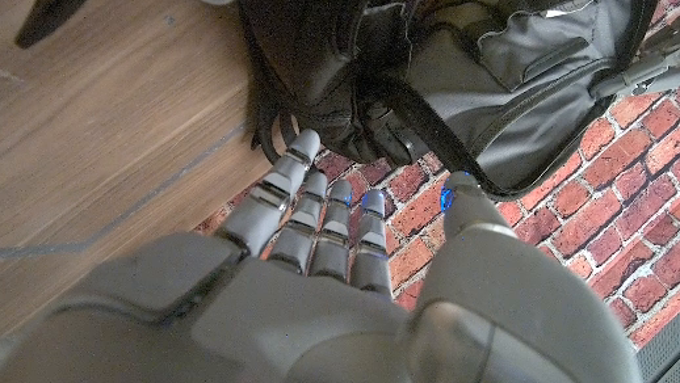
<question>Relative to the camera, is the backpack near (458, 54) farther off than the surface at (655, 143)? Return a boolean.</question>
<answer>False</answer>
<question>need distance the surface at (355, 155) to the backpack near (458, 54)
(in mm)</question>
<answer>About 194 mm.</answer>
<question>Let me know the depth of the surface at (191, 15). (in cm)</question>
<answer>About 23.8 cm.</answer>
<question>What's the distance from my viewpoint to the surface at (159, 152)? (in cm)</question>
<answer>About 35.1 cm.</answer>
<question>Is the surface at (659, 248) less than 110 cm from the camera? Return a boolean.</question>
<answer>True</answer>
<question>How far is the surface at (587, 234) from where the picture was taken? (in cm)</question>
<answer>About 66.2 cm.</answer>
